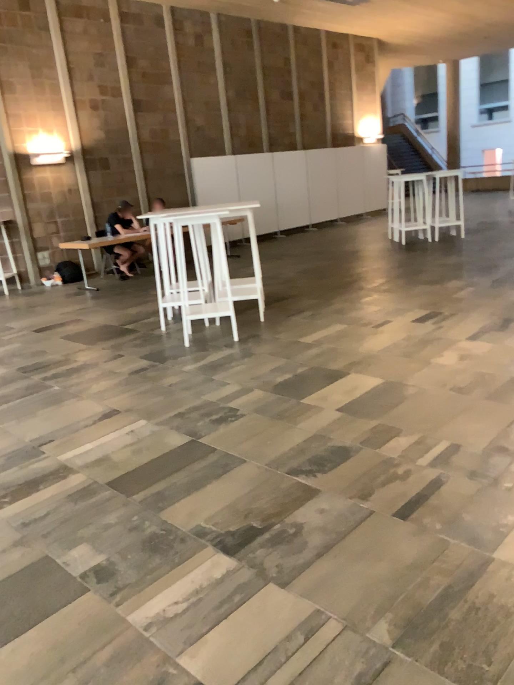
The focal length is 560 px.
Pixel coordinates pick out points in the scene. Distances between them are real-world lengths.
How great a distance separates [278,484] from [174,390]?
1543 millimetres

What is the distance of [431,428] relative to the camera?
3.13 m

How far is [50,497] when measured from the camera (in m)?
2.82

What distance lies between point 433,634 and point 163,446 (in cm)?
186

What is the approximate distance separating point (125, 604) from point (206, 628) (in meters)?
0.34

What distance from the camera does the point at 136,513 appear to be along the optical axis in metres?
2.60

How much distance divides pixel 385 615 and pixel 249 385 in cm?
229

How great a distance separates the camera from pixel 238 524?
8.00 ft

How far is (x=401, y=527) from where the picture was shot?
7.56 ft

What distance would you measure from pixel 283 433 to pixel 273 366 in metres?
1.14

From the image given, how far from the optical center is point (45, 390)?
14.4 ft

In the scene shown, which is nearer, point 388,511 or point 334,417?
point 388,511

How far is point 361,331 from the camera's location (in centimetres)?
493

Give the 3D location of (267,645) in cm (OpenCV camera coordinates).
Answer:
(4, 99, 180)

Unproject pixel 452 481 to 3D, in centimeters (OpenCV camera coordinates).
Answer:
(90, 68, 259)

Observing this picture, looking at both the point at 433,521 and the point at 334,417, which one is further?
the point at 334,417

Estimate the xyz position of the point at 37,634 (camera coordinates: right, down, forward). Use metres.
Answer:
(-0.75, 1.03, 1.94)

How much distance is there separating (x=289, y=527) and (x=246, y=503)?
28cm

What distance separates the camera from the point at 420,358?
4.18 metres

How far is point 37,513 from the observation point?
2.69 metres
